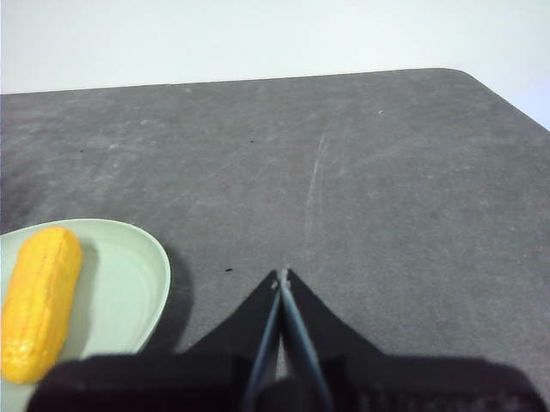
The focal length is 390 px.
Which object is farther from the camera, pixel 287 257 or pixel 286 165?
pixel 286 165

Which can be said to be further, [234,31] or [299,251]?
[234,31]

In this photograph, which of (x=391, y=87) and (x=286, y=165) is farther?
(x=391, y=87)

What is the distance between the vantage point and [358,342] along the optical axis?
84mm

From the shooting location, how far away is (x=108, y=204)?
1.314ft

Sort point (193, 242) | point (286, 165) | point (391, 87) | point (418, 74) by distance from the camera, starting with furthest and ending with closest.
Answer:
point (418, 74) → point (391, 87) → point (286, 165) → point (193, 242)

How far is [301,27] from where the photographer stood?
2.303 ft

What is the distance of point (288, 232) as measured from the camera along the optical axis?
13.60 inches

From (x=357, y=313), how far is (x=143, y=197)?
0.837 ft

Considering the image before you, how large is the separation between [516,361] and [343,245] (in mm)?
143

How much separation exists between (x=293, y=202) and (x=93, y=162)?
0.27m

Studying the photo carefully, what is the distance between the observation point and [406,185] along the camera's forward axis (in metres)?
0.40

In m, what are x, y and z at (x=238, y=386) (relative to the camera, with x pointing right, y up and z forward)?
(-0.007, -0.029, 0.061)

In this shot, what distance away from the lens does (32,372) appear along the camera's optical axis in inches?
8.62

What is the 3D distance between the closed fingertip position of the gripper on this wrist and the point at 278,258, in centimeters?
18.4

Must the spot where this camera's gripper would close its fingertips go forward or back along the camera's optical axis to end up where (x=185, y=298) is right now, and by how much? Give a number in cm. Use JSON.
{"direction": "forward", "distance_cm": 15.4}

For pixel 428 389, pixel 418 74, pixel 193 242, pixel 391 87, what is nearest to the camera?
pixel 428 389

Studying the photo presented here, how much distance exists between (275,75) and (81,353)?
0.62 metres

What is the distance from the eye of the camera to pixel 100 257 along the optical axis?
1.055 ft

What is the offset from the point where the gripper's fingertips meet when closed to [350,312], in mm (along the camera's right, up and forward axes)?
(47, -48, 134)

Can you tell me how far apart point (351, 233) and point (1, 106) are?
2.252 feet

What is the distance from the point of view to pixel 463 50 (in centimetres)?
72.2

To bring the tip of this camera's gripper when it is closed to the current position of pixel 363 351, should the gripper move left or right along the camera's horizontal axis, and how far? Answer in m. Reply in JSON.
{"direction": "right", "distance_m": 0.017}

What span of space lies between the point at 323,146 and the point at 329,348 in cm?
42.0

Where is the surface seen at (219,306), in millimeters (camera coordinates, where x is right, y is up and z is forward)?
(-45, -74, 279)

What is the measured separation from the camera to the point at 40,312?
0.23 meters

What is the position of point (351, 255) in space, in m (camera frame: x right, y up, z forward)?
(0.056, -0.041, 0.316)
